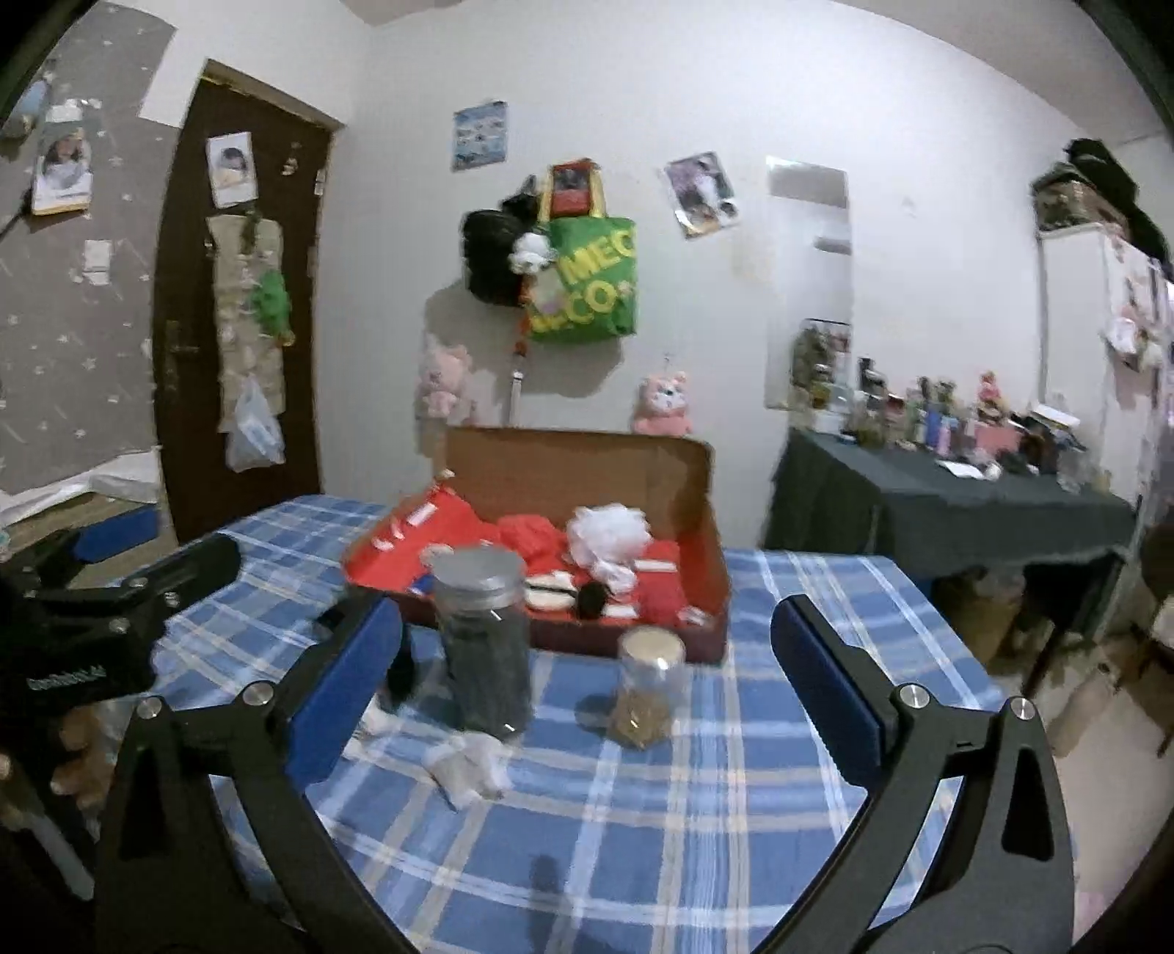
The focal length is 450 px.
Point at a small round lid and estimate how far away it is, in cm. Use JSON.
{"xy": [475, 577], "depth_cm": 24.3}
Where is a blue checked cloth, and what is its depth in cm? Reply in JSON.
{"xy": [690, 842], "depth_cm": 18.4}
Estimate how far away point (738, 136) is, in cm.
117.8
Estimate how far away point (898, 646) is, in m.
0.334
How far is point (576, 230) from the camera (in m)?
1.185
